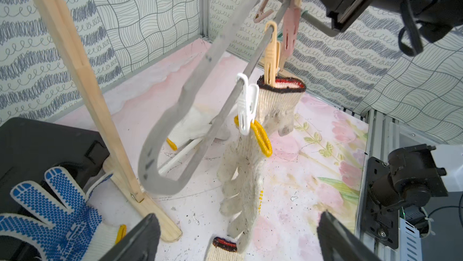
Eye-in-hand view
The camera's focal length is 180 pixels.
Input: Lateral offset, tool tip to the cream glove at column 278, row 100? Measure in centimeters.
Output: right: 5.2
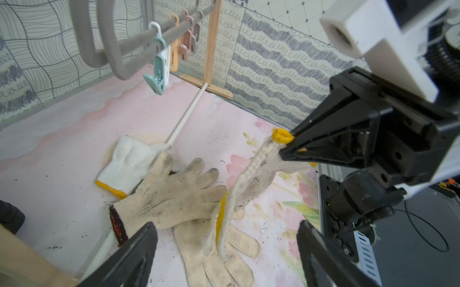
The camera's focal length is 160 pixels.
Input: Lateral offset, tool tip to the small teal clothes peg at column 155, row 81? Measure in centimeters.
Output: left: 9.1
